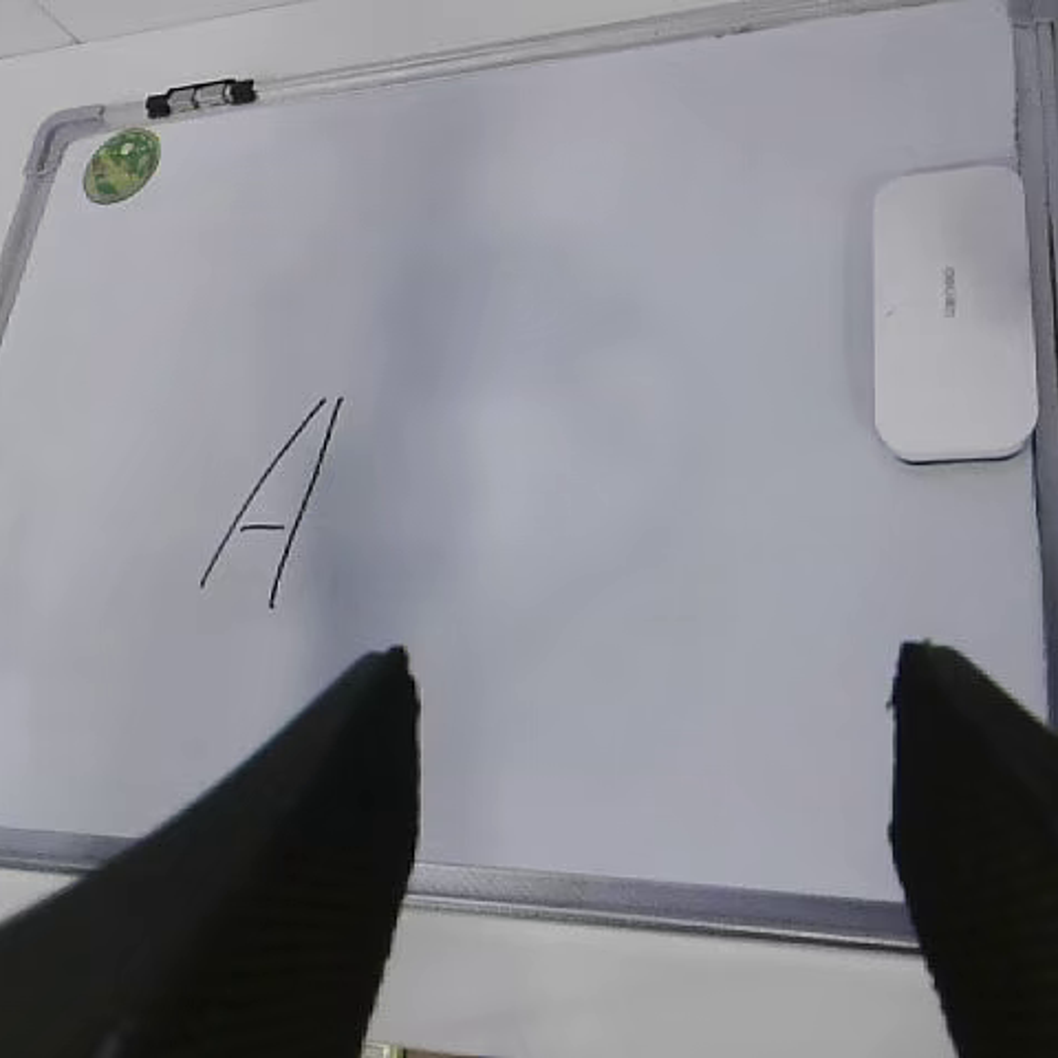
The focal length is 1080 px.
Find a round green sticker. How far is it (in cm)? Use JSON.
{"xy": [122, 164], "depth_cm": 65.8}
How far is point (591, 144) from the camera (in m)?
0.560
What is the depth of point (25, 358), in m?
0.624
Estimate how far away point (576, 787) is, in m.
0.440
